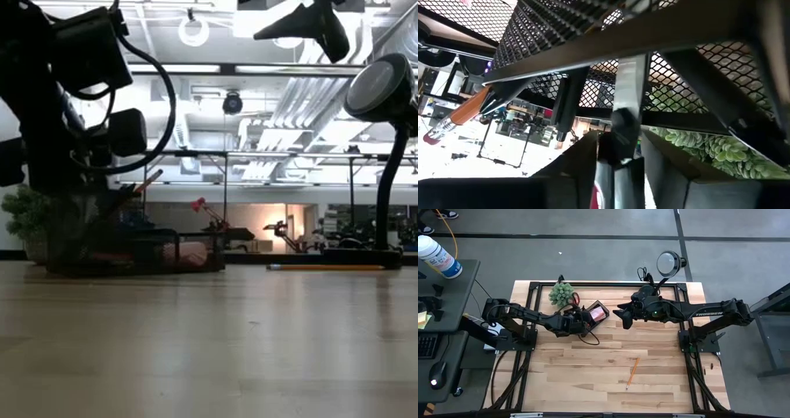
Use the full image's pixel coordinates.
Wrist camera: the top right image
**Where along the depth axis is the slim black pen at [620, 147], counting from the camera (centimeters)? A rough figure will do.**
9 cm

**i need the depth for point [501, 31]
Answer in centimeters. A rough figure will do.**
28 cm

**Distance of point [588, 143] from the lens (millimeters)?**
85 mm

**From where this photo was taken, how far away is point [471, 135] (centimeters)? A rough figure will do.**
381 cm

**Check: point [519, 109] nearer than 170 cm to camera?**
no

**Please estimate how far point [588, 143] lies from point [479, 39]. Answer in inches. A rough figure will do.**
14 in

